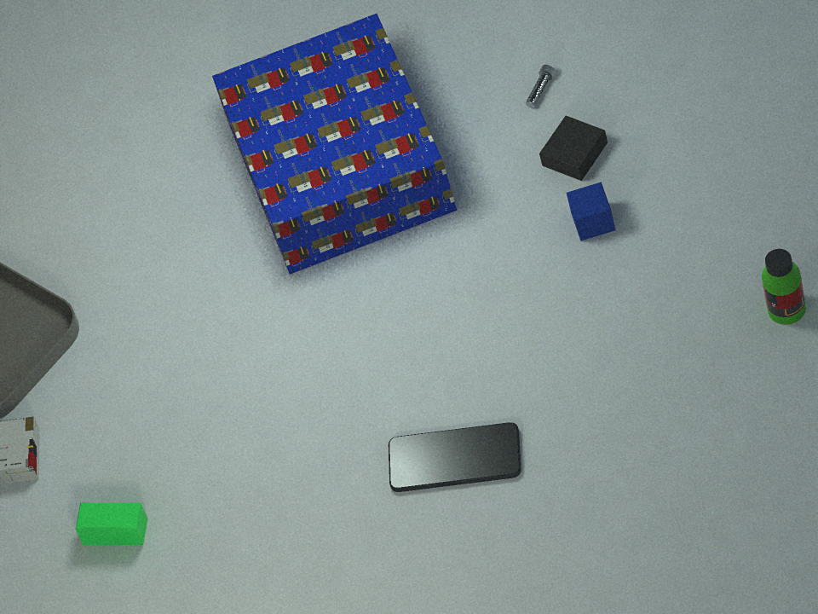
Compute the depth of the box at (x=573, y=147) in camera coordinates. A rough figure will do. 4.6 m
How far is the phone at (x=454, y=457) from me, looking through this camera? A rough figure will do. 4.4 m
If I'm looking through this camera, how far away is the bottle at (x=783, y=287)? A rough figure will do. 4.4 m
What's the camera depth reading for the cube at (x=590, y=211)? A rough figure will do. 4.5 m
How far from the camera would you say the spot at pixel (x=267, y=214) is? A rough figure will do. 4.5 m
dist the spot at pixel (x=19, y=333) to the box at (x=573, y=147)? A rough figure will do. 0.7 m
